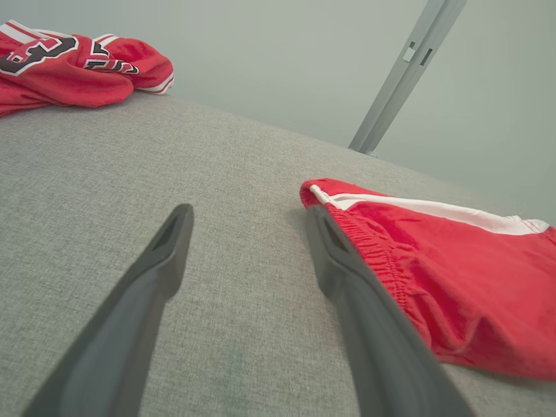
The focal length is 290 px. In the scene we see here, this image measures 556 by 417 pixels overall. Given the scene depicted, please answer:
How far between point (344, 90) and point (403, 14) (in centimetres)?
17.3

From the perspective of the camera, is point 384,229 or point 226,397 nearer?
point 226,397

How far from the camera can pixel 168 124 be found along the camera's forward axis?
0.30m

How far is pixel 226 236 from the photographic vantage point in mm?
208

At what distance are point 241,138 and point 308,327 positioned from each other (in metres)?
0.23

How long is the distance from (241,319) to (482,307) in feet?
0.46

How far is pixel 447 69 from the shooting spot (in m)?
0.64

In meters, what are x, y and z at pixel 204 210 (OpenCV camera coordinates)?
(-0.058, 0.001, 0.219)

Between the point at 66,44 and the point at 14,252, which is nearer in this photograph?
the point at 14,252

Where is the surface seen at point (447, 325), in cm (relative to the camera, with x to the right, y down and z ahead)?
(9.9, 6.8, 17.9)

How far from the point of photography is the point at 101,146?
23.6cm

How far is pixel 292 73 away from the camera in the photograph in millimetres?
631

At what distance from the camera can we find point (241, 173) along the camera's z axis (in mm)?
271

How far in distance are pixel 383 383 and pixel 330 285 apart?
1.18 inches

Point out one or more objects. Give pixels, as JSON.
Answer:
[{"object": "garment", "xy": [478, 278]}]

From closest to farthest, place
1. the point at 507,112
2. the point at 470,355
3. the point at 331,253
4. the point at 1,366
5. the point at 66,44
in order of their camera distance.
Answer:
1. the point at 331,253
2. the point at 1,366
3. the point at 470,355
4. the point at 66,44
5. the point at 507,112

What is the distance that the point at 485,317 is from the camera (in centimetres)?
17.7

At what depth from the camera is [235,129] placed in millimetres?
348
